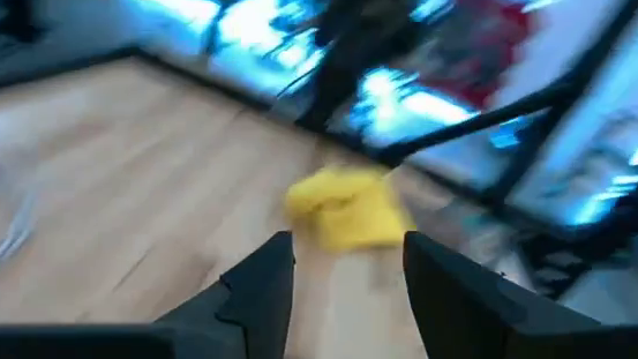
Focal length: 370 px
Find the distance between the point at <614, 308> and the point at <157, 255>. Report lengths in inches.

That's roughly 113.9 in.

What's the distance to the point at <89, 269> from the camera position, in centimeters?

It's about 29.3 cm away.

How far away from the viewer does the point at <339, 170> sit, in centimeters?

The point at <339, 170> sits about 62.7 cm away.

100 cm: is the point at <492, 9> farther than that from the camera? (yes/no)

Yes

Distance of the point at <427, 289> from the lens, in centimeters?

About 8.7 cm.

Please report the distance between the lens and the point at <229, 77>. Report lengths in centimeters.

75.5 cm.

